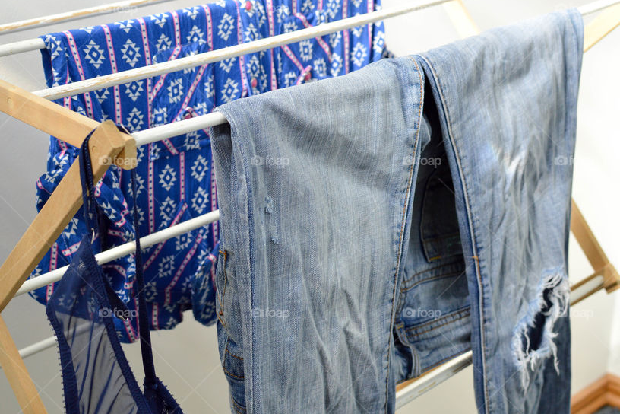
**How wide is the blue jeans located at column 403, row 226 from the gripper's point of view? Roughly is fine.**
Around 386 millimetres

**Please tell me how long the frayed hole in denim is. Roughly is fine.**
Around 122 millimetres

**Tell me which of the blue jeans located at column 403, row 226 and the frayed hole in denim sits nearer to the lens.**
The blue jeans

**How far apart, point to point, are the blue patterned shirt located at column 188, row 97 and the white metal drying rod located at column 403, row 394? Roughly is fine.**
Around 358 millimetres

